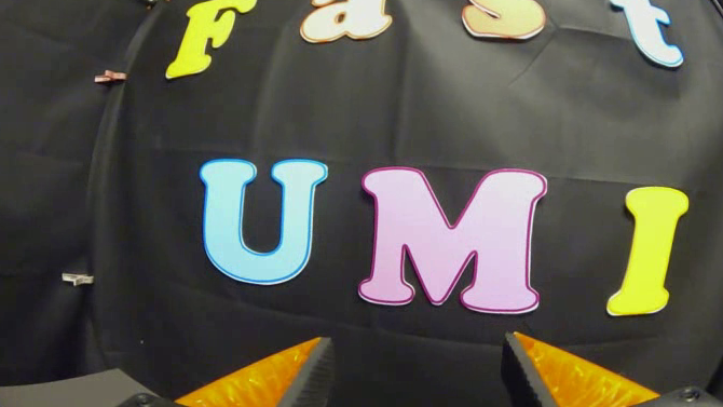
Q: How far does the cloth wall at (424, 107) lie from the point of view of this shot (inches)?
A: About 26.6 inches
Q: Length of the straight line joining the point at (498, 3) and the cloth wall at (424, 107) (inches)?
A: About 13.4 inches
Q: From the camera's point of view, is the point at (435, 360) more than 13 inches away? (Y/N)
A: Y
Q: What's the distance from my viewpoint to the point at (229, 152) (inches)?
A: About 30.9 inches
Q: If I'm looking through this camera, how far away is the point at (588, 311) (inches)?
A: About 22.4 inches
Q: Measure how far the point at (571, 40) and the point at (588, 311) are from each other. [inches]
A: About 26.2 inches
